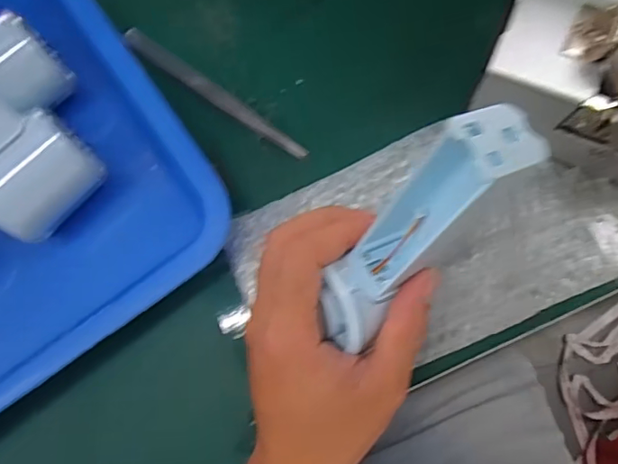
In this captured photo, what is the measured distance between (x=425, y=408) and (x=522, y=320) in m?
0.183

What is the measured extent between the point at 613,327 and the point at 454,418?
0.696 m

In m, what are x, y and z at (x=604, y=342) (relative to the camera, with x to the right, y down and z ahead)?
(0.538, 0.202, 0.984)

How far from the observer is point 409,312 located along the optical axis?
24.9 centimetres

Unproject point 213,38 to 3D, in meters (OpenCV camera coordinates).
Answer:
(-0.061, -0.124, 0.353)

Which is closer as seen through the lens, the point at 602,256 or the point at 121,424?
the point at 602,256

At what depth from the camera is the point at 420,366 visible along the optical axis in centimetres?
30.4

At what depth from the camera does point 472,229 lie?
0.308m

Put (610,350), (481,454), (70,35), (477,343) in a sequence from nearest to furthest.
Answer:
(477,343)
(70,35)
(481,454)
(610,350)

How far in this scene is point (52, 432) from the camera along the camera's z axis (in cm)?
34.6

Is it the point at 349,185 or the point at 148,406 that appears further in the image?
the point at 148,406

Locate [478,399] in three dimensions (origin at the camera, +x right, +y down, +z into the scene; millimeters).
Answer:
(145, 143, 458)

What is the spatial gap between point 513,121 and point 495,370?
1.184ft

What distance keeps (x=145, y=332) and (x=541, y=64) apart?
259 millimetres

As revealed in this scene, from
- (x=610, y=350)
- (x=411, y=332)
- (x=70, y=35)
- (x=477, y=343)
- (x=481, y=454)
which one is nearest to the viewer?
(x=411, y=332)

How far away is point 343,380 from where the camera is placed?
0.243 metres

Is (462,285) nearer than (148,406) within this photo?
Yes

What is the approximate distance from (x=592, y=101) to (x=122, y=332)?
277 millimetres

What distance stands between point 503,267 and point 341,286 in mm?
111

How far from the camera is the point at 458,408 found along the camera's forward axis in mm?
454

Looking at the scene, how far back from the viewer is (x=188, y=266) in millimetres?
305

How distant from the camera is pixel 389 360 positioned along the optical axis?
247 millimetres

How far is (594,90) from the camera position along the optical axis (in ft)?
0.815
